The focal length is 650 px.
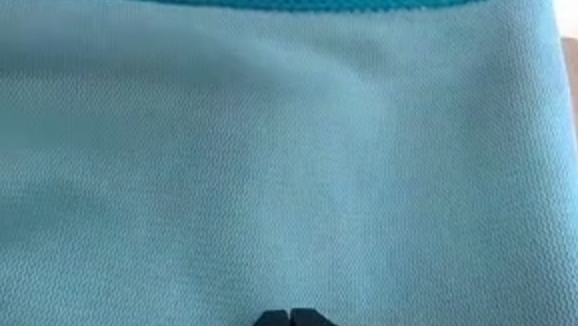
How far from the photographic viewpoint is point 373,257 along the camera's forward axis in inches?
4.89

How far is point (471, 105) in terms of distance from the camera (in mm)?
145

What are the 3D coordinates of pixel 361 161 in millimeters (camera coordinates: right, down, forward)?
(14, 0, 134)

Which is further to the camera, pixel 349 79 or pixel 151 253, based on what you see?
pixel 349 79

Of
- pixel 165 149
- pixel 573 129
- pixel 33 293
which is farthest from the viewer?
pixel 573 129

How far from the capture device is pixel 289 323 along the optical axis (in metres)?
0.099

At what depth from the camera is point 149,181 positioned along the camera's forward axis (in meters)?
0.121

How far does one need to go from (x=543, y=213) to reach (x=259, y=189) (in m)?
0.056

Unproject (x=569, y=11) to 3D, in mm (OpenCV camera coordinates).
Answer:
(72, -39, 179)

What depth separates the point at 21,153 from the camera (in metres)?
0.116

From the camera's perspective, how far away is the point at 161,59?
5.28 inches

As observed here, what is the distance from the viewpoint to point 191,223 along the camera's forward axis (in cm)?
11.8

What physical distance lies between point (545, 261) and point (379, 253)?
3.2 cm

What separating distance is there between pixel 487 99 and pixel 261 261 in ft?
0.208

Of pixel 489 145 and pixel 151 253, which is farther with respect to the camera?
pixel 489 145

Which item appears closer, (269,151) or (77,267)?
(77,267)

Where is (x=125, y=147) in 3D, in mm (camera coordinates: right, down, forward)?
(-32, -3, 123)

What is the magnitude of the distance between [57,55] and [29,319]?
0.054 m

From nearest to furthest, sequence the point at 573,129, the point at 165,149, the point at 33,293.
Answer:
the point at 33,293, the point at 165,149, the point at 573,129

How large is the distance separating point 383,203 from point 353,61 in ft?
0.112

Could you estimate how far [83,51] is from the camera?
13.0cm

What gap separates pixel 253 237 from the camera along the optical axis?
0.392ft

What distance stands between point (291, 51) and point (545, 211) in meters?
0.061
